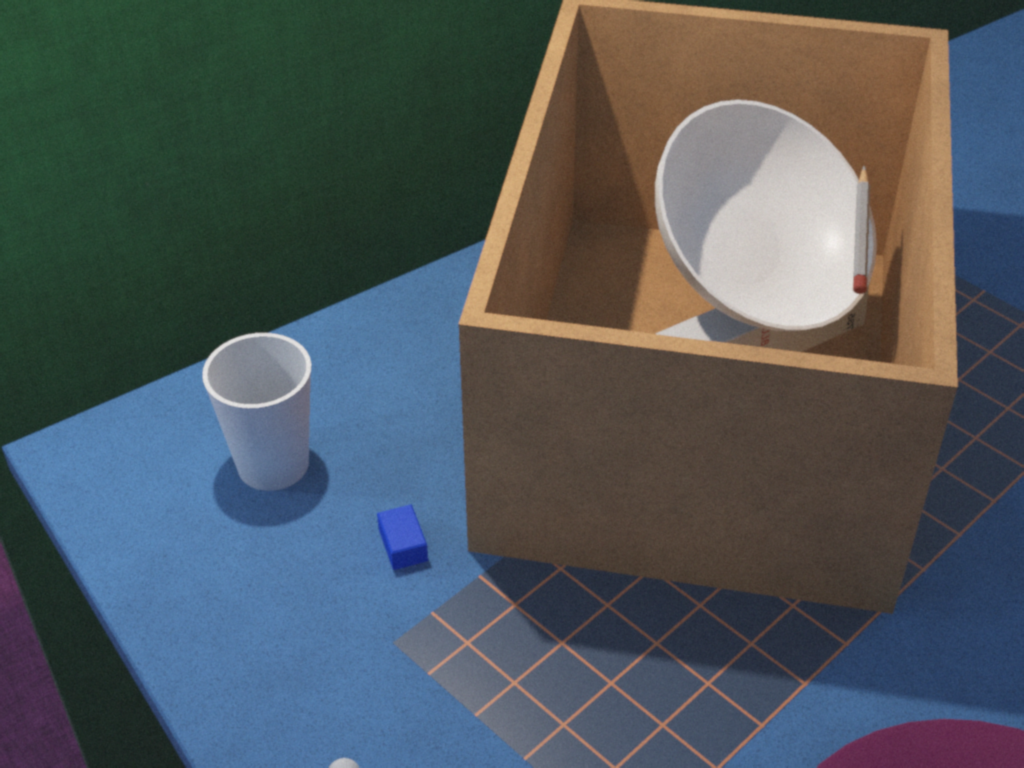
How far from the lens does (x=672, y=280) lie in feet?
4.213

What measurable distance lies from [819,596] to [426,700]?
280 mm

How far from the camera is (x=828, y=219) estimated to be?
114.5 cm

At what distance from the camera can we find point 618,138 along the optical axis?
1274 mm

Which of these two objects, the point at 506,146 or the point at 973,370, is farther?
the point at 506,146

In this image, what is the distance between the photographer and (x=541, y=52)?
1.423 metres

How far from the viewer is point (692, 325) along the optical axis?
110.6 centimetres

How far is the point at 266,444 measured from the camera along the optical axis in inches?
42.34

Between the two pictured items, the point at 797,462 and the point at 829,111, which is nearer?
the point at 797,462

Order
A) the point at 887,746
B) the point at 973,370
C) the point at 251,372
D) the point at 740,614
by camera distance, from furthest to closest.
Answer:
the point at 973,370
the point at 251,372
the point at 740,614
the point at 887,746

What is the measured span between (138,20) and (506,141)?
1.382 feet

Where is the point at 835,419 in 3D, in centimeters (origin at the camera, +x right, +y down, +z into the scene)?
(19.8, 2.2, 91.8)

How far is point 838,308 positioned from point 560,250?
279 millimetres

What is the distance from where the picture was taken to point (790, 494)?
0.972m

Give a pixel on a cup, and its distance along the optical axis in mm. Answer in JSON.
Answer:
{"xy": [269, 427], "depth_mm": 1061}

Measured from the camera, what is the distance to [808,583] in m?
1.030

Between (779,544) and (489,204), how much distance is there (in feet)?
2.000

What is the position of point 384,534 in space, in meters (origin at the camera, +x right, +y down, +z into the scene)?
(-0.090, 0.107, 1.064)

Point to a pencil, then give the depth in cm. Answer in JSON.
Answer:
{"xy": [861, 234], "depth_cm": 109.7}
